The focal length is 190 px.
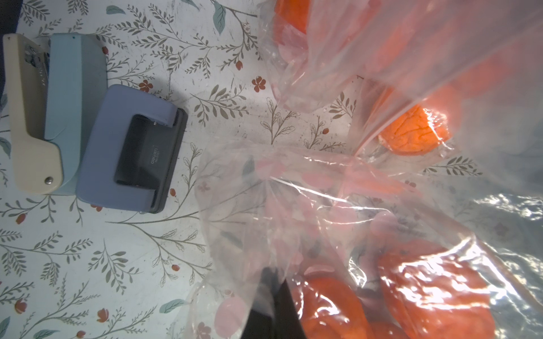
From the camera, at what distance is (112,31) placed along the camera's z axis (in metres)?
0.222

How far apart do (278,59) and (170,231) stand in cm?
21.4

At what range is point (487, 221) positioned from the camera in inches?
7.90

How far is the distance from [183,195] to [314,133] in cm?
15.5

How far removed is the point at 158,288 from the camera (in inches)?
7.56

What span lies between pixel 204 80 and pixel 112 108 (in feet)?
0.306

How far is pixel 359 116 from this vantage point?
0.699ft

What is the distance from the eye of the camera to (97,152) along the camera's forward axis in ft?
0.513

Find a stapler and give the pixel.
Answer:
(43,117)

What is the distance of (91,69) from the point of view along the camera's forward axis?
0.640ft

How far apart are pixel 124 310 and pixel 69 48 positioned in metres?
0.247

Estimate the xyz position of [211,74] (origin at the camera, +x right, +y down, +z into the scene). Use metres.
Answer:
(-0.069, -0.101, 0.218)

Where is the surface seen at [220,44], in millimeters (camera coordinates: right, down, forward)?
(-60, -136, 222)

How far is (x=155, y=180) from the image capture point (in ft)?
0.632

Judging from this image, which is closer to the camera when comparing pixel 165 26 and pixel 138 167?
pixel 138 167

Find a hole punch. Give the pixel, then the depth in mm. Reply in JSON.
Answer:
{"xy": [132, 149], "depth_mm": 184}

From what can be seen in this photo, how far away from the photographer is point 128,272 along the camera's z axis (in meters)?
0.193

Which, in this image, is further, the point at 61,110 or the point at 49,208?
the point at 49,208

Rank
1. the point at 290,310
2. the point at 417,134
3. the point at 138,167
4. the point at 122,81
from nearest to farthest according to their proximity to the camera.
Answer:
the point at 290,310
the point at 417,134
the point at 138,167
the point at 122,81
